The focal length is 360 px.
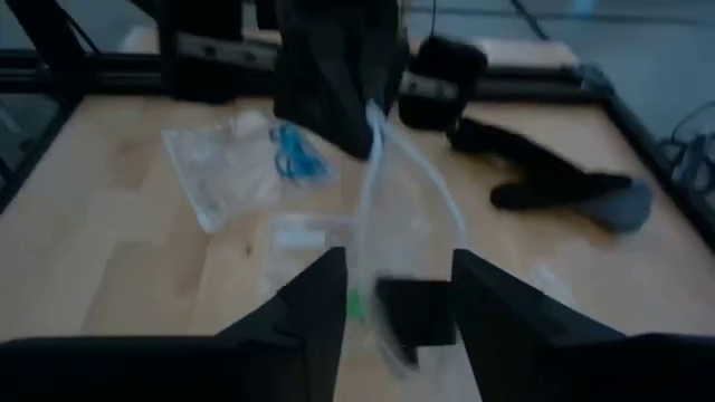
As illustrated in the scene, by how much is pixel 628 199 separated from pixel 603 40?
2.511 metres

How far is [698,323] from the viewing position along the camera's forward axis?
0.328 meters

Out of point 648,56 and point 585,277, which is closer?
point 585,277

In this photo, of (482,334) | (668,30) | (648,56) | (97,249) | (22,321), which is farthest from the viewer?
(668,30)

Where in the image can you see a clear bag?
(408, 241)

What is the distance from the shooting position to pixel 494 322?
7.6 centimetres

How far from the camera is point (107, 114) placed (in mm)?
449

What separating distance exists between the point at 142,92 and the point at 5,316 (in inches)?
11.86

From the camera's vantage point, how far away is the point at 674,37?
7.743 feet

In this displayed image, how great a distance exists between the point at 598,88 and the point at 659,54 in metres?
2.369

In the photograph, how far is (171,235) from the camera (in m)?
0.346

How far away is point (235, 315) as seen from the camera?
0.303 meters

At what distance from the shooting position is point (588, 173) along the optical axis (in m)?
0.373

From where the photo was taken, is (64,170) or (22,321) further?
(64,170)

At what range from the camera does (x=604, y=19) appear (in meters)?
2.476

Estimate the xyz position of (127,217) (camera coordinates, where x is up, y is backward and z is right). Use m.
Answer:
(-0.015, -0.356, -0.230)

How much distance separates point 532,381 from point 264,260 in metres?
0.299

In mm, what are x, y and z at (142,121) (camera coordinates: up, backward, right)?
(101, -446, -270)
